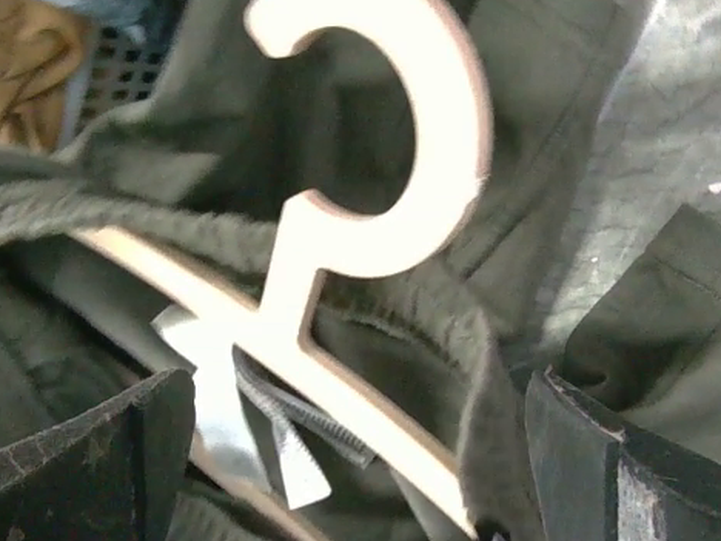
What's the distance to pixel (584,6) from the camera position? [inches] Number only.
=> 9
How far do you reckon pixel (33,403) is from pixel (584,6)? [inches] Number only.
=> 10
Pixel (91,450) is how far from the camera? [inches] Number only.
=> 4
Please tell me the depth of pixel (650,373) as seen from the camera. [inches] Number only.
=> 9
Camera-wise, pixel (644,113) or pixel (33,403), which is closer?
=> pixel (644,113)
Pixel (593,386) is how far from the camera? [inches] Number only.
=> 9
